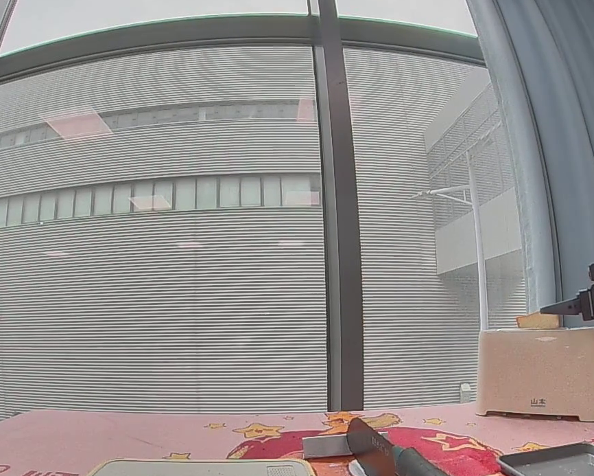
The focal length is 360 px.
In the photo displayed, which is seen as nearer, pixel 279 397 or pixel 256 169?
pixel 279 397

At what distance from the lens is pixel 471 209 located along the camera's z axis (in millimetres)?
1192

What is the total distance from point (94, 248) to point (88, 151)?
36.3cm

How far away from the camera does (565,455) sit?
0.329 m

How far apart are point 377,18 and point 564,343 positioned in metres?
1.345

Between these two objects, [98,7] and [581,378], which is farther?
[98,7]

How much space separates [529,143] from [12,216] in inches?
68.31

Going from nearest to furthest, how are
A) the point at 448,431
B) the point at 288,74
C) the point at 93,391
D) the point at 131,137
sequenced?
the point at 448,431
the point at 93,391
the point at 131,137
the point at 288,74

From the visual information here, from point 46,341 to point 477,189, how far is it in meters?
1.556

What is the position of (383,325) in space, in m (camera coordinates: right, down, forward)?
(0.270, 0.261, 1.064)

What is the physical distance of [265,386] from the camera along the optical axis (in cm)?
100.8

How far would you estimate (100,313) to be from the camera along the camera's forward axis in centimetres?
101.9

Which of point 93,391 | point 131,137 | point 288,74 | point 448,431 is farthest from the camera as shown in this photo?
point 288,74

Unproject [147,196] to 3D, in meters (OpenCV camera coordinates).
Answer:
(-0.484, -0.148, 1.125)

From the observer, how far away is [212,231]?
1113 mm

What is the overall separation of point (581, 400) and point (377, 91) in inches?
44.42

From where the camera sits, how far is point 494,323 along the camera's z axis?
1100mm

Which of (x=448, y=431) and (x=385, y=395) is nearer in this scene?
(x=448, y=431)

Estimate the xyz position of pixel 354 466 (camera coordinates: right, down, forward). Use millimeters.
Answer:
(74, 262, 361)

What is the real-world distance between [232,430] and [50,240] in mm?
975

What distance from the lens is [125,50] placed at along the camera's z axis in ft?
4.100

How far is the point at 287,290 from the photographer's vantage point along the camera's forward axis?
3.564ft

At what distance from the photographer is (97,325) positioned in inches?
39.71
